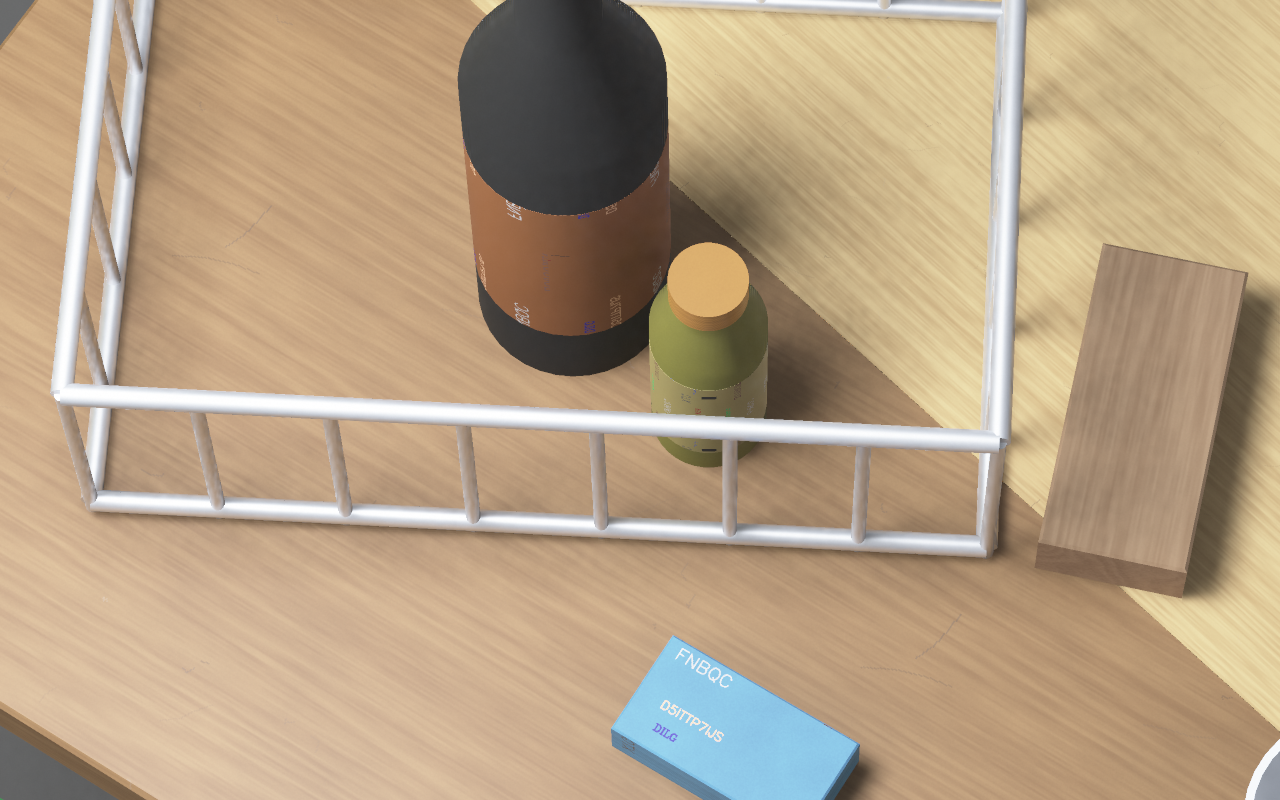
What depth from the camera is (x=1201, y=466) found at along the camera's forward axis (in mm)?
2115

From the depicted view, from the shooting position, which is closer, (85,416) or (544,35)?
(544,35)

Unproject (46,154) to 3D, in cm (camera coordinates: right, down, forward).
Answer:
(-23.6, -9.8, 220.6)

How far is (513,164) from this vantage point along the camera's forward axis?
1.996 meters

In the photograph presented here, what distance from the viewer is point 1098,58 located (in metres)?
2.215

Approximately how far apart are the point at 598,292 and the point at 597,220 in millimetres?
65

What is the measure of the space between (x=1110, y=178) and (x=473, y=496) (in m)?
0.292

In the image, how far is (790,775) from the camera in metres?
2.078

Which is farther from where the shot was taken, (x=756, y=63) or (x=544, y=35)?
(x=756, y=63)

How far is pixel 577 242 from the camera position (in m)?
2.049

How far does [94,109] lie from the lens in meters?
2.085

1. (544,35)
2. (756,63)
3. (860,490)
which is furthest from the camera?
(756,63)

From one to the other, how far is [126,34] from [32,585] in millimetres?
220

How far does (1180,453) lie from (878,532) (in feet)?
0.391

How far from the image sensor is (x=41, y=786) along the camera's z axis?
3.054m

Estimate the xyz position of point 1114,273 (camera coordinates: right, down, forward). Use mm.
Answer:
(184, -49, 2147)

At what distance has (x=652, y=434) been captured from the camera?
2.034 meters

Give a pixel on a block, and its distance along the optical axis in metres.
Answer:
(1141, 421), 2.123 metres
